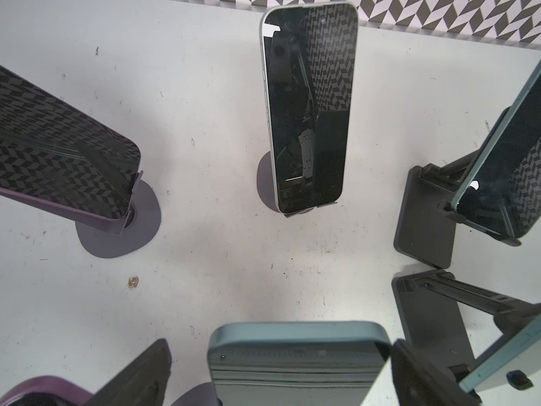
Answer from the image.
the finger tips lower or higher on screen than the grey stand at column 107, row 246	Lower.
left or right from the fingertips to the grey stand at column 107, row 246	Left.
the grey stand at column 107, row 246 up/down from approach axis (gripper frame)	4.7 cm down.
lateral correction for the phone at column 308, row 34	Right.
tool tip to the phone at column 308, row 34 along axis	14.0 cm.
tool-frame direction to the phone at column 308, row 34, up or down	Up.
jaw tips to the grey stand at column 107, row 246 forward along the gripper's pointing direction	14.1 cm.
